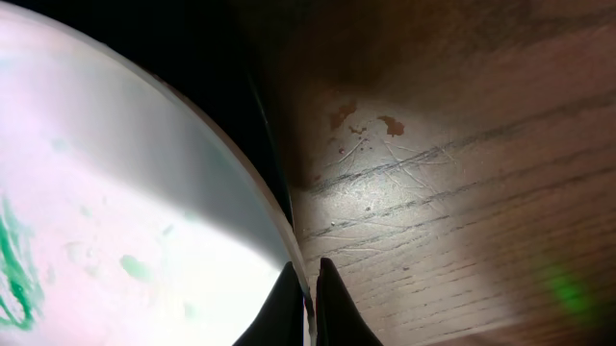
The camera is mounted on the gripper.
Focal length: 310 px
Q1. How far from the camera would you say the table @ (462,192) is? Answer in a sentence.
A1. Relative to the camera, the table @ (462,192) sits at a depth of 4 inches.

Q2. Let me know whether pixel (585,142) is farther from the camera than 9 inches. Answer yes or no.
A2. no

Q3. Distance of pixel (356,29) from the lens? Answer in a sentence.
A3. From the viewpoint of this photo, pixel (356,29) is 4 inches away.

Q4. Pixel (123,247) is how far from the camera? Tell me briefly.
A4. Pixel (123,247) sits 5 inches from the camera.

Q5. Please tell me the depth of pixel (91,114) as seen from the camera. Answer in a sentence.
A5. From the look of it, pixel (91,114) is 4 inches from the camera.

Q6. Taking 11 inches as the threshold, is pixel (15,116) beyond it from the camera? Answer yes or no.
A6. no

